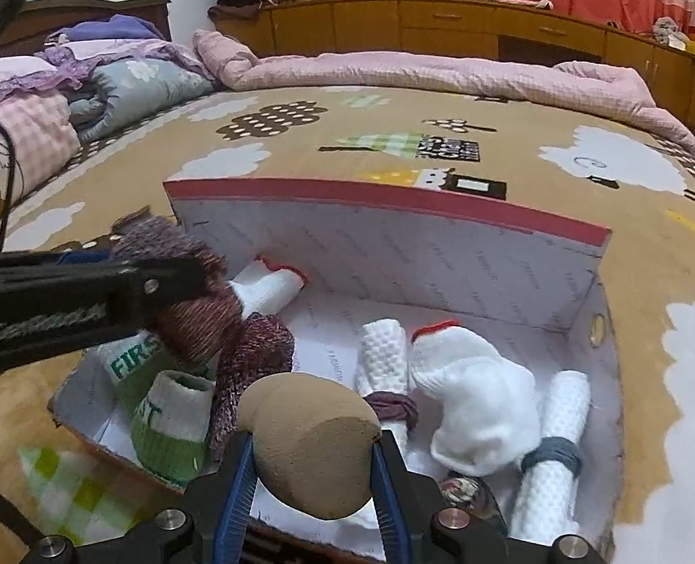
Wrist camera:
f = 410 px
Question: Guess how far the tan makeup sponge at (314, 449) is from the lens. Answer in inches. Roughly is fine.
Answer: 4 in

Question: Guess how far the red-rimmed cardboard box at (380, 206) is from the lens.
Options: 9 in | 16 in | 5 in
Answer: 9 in

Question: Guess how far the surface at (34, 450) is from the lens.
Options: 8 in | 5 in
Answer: 8 in

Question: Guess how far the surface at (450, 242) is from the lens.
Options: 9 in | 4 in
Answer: 9 in

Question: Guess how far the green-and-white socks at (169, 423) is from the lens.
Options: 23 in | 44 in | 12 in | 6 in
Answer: 6 in

